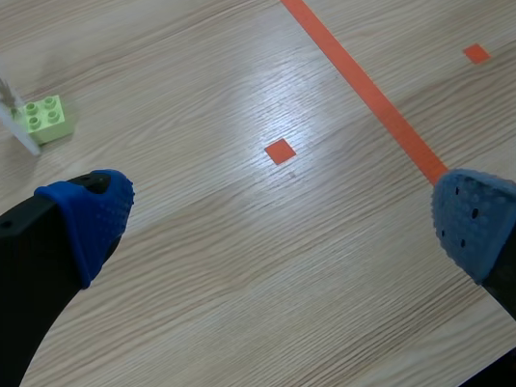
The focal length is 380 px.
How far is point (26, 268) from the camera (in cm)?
7.5
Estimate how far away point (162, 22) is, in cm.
39.3
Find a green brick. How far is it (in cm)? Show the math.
Location: (42, 117)
Edges: (35, 101), (52, 139)
Span in the image = sqrt((52 - 35)^2 + (139 - 101)^2) = 42 px
Physical span ≈ 3.8 cm
Depth = focal length * physical span / span in the image = 380 * 3.8 / 42 = 34.4 cm
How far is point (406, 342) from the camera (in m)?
0.262
